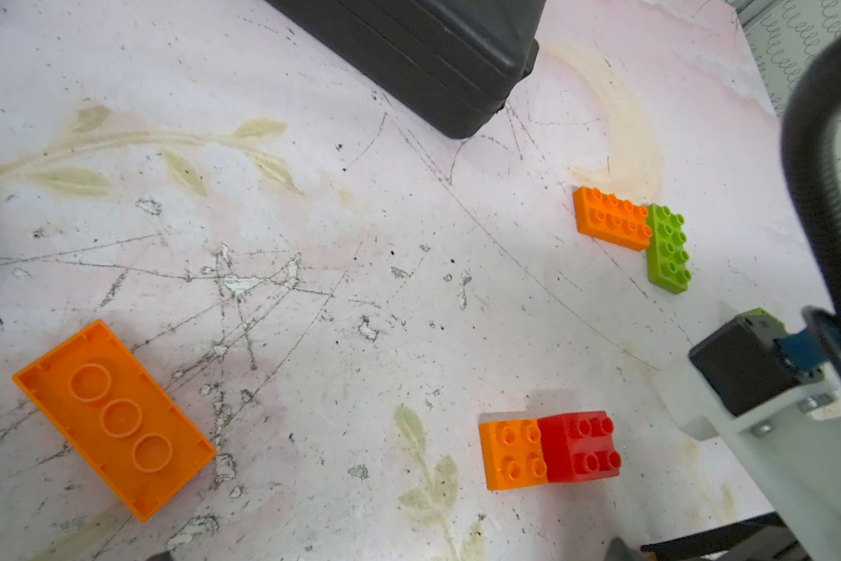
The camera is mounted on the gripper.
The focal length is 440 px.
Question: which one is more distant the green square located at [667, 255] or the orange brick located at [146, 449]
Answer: green square

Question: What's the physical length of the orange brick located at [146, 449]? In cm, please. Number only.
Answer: 6.3

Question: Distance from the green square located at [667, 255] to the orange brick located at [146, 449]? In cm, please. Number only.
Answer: 35.7

